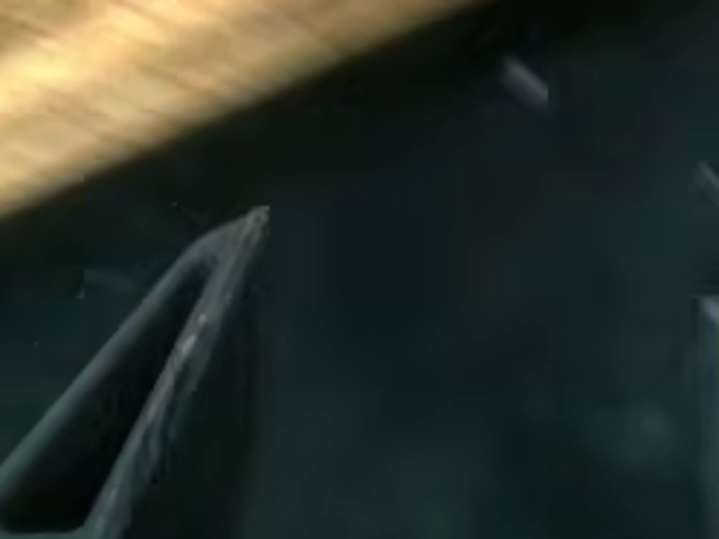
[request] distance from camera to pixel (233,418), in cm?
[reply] 11.1 centimeters
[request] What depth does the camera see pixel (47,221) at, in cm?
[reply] 24.9 centimeters
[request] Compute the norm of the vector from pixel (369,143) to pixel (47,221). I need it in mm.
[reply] 81 millimeters
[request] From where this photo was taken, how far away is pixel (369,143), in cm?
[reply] 24.7 centimeters
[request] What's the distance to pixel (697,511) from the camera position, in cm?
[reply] 23.8 centimeters
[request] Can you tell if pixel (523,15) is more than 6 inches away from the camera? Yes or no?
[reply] yes
